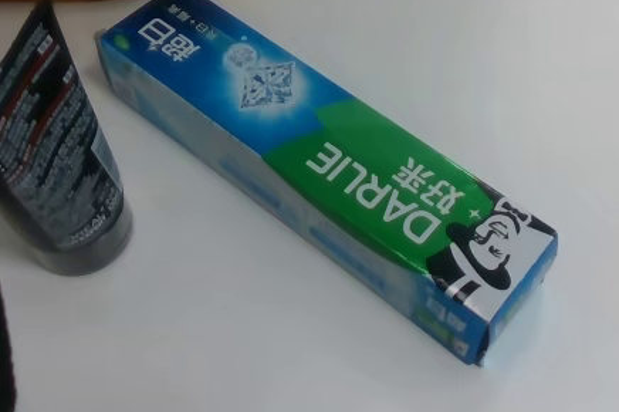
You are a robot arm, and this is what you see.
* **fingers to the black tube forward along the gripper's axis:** 20.5 cm.
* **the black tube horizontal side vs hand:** Left.
